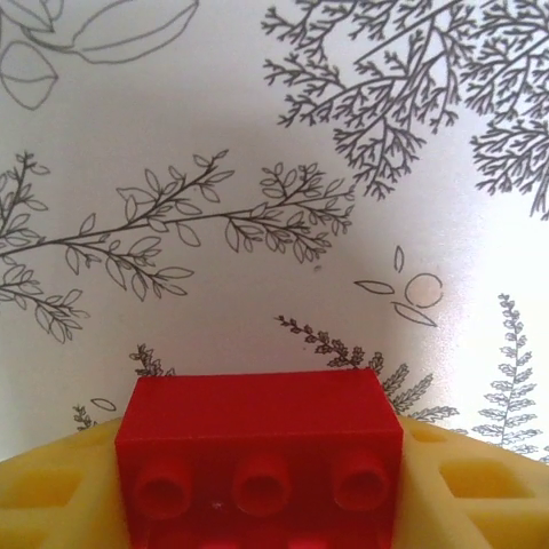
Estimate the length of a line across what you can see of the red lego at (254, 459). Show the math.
Physical size ≈ 4.8 cm
Opposite edges: (117, 459), (402, 459)
Apparent size = 402 - 117 = 285 px
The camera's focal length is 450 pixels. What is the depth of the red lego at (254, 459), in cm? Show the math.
Depth = focal length × physical size / apparent size = 450 × 4.8 / 285 = 7.6 cm
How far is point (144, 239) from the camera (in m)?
0.080
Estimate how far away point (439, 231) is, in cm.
8.1
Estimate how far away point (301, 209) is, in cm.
7.9
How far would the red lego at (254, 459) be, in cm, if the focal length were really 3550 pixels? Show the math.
Depth = focal length × physical size / apparent size = 3550 × 4.8 / 285 = 59.8 cm
